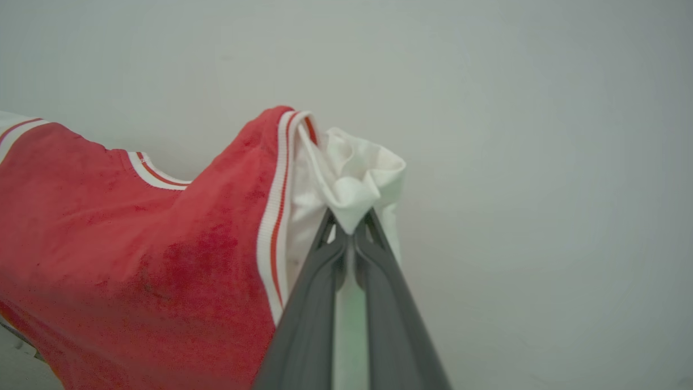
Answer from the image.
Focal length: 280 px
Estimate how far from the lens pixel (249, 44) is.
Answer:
About 25 centimeters.
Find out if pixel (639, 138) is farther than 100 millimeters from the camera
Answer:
Yes.
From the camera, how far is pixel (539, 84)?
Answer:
About 22 centimeters.
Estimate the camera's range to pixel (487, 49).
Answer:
About 22 centimeters.
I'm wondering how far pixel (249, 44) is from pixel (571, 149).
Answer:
About 30 centimeters.
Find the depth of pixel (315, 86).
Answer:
About 26 centimeters.
